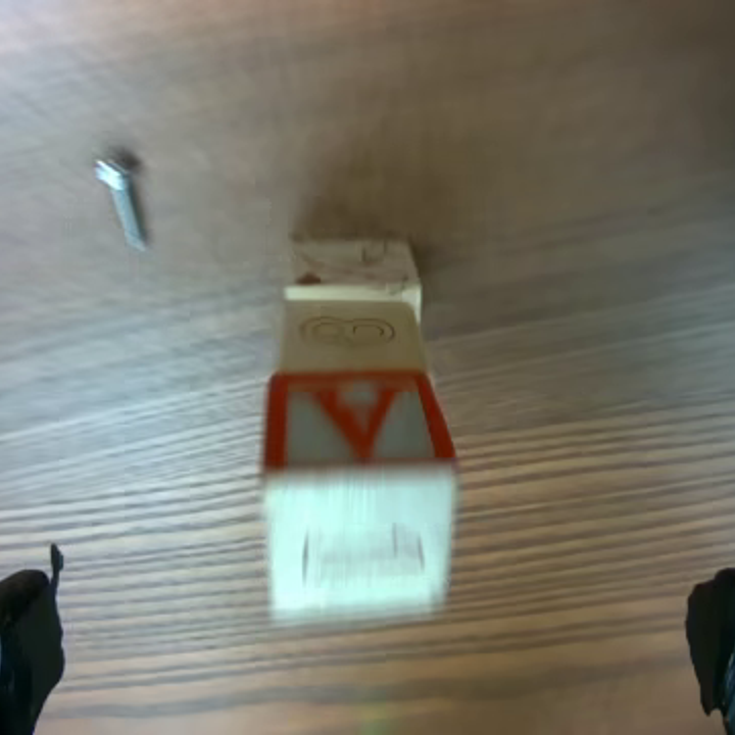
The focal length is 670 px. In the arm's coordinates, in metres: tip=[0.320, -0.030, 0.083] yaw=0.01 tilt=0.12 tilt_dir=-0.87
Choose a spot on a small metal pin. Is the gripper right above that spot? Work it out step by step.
Small metal pin: at (111, 166)
Where the gripper would land: (375, 545)
Gap right in the image: about -0.058 m
Gap up in the image: about 0.038 m
Image right, in the arm's axes = (cos(yaw), sin(yaw)) = (cos(0.01), sin(0.01)) = (1.000, 0.010)
Image up, in the arm's axes = (-sin(yaw), cos(yaw)) = (-0.010, 1.000)
Move = gap right * image right + gap up * image up = -0.058 * (1.000, 0.010) + 0.038 * (-0.010, 1.000) = (-0.058, 0.037) m
Goal = tip + move = (0.320, -0.030) + (-0.058, 0.037) = (0.262, 0.007) m
Distance to move = sqrt((-0.058)^2 + 0.037^2) = 0.069 m
Lined up (within 0.02 m)? 0.069 >= 0.02, so no
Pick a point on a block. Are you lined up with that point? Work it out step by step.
Block: at (341, 268)
Where the gripper would land: (375, 545)
Gap right in the image: about -0.004 m
Gap up in the image: about 0.017 m
Image right, in the arm's axes = (cos(yaw), sin(yaw)) = (cos(0.01), sin(0.01)) = (1.000, 0.010)
Image up, in the arm's axes = (-sin(yaw), cos(yaw)) = (-0.010, 1.000)
Move = gap right * image right + gap up * image up = -0.004 * (1.000, 0.010) + 0.017 * (-0.010, 1.000) = (-0.004, 0.017) m
Goal = tip + move = (0.320, -0.030) + (-0.004, 0.017) = (0.316, -0.013) m
Distance to move = sqrt((-0.004)^2 + 0.017^2) = 0.017 m
Lined up (within 0.02 m)? 0.017 < 0.02, so yes
